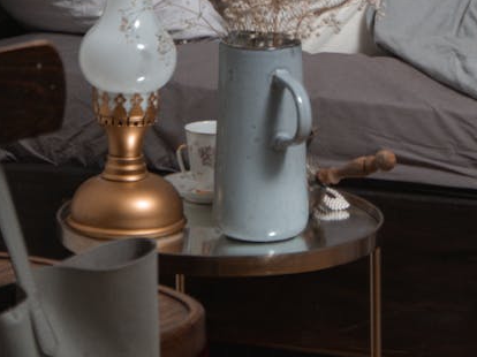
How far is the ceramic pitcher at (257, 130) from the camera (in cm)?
427.4
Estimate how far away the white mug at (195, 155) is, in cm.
430.5
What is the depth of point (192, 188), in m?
4.305
